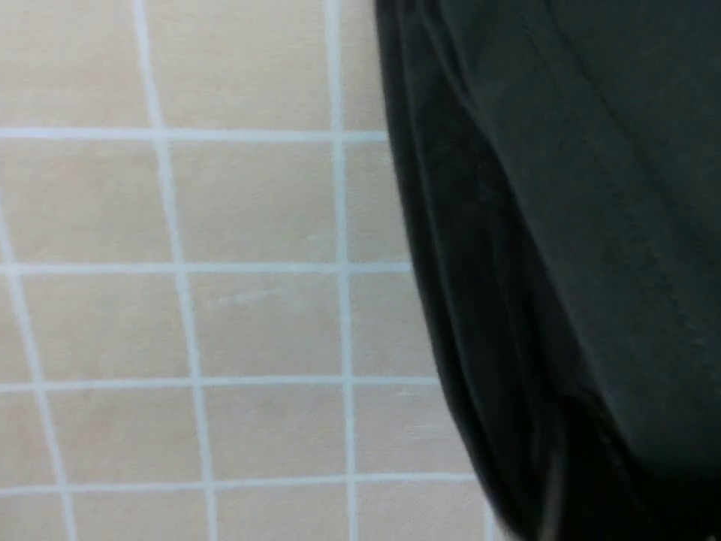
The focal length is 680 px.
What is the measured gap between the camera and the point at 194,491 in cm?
23.5

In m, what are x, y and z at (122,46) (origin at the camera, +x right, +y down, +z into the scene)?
(-0.063, -0.059, 0.184)

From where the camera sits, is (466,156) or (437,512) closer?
(466,156)

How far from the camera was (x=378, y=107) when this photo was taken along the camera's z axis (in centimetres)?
19.0

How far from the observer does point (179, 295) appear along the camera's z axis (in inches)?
8.30

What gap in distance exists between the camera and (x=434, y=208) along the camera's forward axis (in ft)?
0.579

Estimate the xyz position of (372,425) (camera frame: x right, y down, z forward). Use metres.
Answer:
(0.004, 0.053, 0.230)

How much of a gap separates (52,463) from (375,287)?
123 mm

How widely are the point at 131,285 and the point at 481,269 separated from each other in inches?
4.20

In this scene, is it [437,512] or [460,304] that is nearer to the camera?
[460,304]

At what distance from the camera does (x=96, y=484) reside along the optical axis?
0.764ft

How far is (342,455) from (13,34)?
0.519 feet

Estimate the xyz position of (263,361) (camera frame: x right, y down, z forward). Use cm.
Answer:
(-3.1, 2.9, 22.0)

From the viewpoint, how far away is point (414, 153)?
0.177m

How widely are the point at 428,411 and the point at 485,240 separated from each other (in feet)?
0.262

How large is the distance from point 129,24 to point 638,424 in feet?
0.518

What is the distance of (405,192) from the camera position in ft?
0.600

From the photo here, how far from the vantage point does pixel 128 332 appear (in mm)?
215

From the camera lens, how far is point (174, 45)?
18.5 cm

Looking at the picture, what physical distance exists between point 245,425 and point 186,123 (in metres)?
0.100
